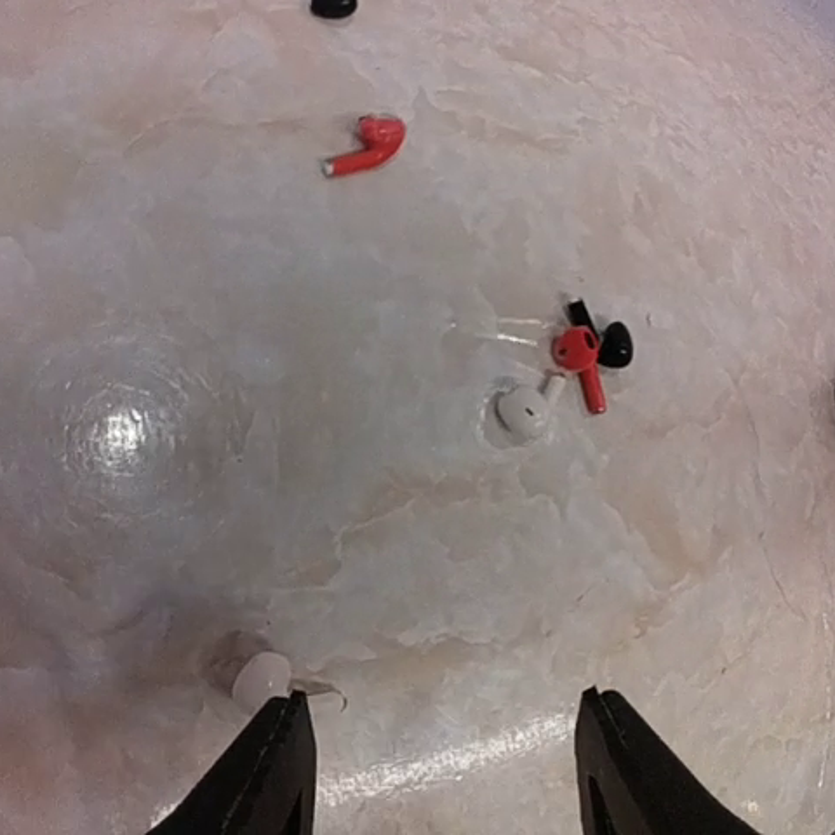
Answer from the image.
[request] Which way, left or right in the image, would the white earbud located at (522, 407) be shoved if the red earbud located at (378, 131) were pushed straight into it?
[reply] right
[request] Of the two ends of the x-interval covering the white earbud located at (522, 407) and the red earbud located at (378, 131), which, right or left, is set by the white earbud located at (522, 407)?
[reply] right
